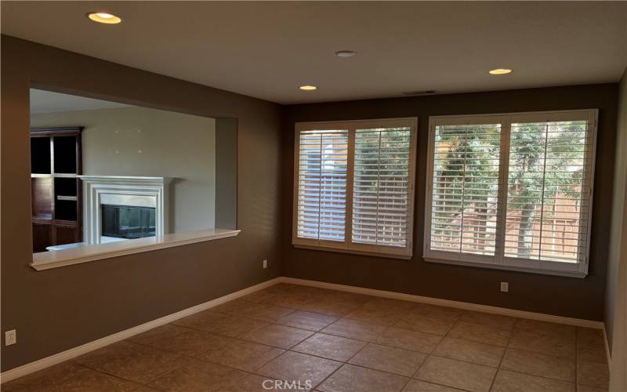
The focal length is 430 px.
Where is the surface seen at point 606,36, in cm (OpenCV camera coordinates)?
(184, -100, 268)

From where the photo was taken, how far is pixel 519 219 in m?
4.43

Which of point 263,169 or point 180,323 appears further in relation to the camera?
point 263,169

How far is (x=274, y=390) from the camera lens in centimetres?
296

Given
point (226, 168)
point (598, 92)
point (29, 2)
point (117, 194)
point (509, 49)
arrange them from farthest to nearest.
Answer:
point (117, 194)
point (226, 168)
point (598, 92)
point (509, 49)
point (29, 2)

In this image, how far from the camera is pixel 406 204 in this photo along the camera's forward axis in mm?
5043

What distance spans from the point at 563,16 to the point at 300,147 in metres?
3.67

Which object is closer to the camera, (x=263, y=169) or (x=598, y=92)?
(x=598, y=92)

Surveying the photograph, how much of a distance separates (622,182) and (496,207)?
1343mm

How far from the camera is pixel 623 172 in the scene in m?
3.28

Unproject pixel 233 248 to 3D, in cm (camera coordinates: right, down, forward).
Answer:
(-94, 62, 505)

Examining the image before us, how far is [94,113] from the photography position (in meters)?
7.01

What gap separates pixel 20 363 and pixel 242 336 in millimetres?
1671

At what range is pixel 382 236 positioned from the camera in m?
5.19

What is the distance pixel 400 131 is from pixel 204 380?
134 inches

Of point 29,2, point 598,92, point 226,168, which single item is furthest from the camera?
point 226,168

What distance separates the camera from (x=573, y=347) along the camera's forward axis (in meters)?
3.76

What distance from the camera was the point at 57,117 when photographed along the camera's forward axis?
746cm

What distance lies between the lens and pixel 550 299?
4.40m

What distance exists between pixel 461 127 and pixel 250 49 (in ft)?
8.68

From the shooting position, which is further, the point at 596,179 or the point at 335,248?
the point at 335,248

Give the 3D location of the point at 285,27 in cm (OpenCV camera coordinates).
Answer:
(-17, -104, 262)

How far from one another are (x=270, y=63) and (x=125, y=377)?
8.65 feet
